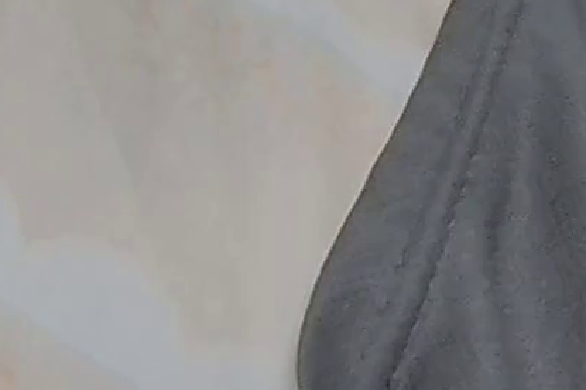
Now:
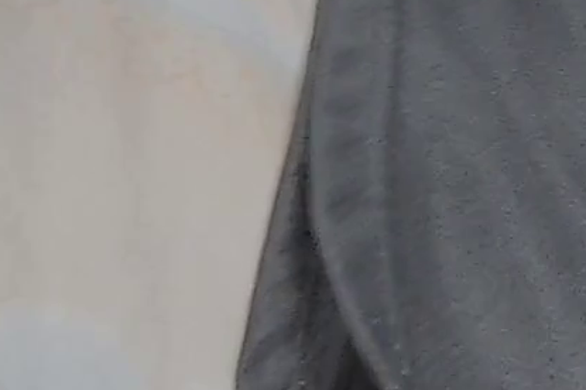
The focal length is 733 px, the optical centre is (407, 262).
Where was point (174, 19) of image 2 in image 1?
[377, 92]
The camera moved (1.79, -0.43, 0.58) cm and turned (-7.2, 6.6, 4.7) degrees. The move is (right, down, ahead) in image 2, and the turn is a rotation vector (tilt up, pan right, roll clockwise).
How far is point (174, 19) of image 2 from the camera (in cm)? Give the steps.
Match in image 1: (377, 92)
Lens distortion: too large to triangulate
Estimated depth ≈ 12.8 cm
